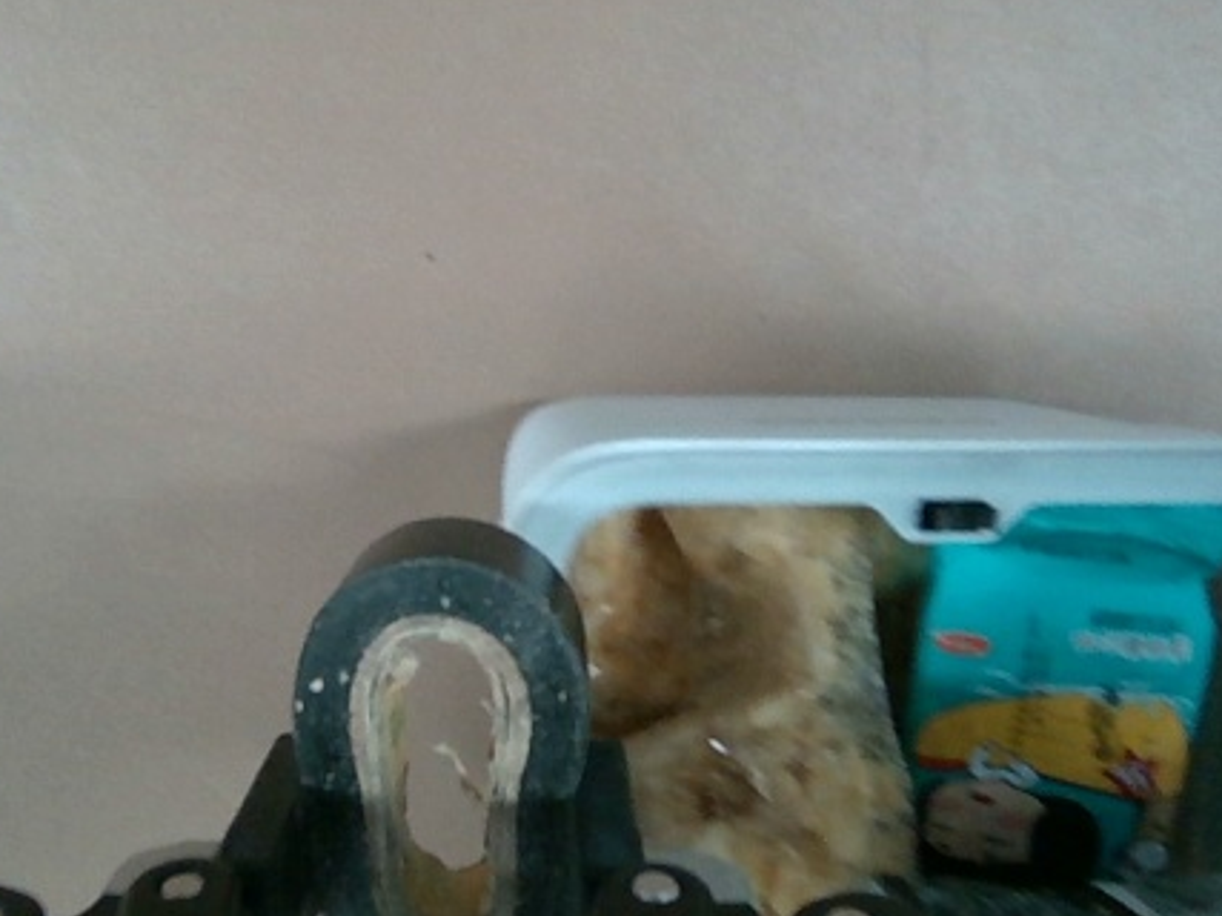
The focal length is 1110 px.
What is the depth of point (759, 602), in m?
0.21
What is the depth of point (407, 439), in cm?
29.4
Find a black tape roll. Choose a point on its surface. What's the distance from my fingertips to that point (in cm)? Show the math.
Where the fingertips would meet: pixel (445, 849), depth ~ 16.4 cm
Black tape roll: pixel (445, 582), depth ~ 13.7 cm
Forward = object depth - fingertip depth = 13.7 - 16.4 = -2.7 cm
Right of the fingertips ~ 0.2 cm
Down from the fingertips ~ -4.3 cm
Distance = sqrt(forward**2 + right**2 + down**2) = sqrt((-2.7)**2 + 0.2**2 + (-4.3)**2) = 5.1 cm
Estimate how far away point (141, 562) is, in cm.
29.6
